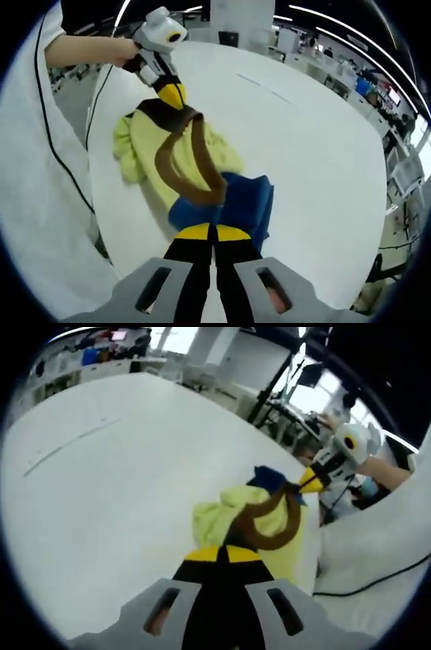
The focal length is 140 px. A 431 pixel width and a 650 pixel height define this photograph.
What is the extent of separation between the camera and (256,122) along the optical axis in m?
0.306

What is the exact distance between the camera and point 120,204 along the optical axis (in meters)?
0.184

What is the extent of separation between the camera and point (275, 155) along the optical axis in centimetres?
25.0

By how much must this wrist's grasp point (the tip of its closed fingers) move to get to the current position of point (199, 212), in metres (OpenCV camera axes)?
(-0.025, -0.005, 0.009)

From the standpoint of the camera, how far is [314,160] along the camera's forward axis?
0.808ft

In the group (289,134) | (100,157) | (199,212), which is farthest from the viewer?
(289,134)

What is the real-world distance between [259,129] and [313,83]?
687 mm

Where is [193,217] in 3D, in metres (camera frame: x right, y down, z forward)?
(-0.020, 0.056, 0.135)

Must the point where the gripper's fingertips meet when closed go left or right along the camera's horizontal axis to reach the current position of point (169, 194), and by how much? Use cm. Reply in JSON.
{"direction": "left", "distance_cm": 6.2}

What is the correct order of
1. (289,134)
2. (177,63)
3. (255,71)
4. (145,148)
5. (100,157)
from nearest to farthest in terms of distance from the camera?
(145,148) → (100,157) → (289,134) → (255,71) → (177,63)

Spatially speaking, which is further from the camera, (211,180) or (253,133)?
(253,133)

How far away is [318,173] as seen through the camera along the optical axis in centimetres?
22.8

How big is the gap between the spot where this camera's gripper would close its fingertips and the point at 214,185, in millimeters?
41

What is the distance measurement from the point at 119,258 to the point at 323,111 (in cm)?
67.3

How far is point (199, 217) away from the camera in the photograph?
13.4cm

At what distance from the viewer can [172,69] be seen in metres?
0.221

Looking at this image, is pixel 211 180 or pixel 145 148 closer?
pixel 211 180

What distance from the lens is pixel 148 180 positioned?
0.212m

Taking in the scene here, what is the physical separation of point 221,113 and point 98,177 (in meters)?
0.302

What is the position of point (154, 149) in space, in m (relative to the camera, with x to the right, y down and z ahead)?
(-0.087, -0.019, 0.200)

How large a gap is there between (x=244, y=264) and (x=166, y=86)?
0.234 m

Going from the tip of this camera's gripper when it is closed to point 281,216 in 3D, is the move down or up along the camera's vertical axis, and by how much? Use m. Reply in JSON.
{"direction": "down", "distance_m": 0.024}

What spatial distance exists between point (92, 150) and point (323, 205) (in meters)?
0.491

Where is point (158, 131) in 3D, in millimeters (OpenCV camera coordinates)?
(-90, -49, 218)

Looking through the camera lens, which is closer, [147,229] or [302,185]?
[147,229]

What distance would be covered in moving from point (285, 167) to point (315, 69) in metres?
2.788

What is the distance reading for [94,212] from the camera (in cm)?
16.9
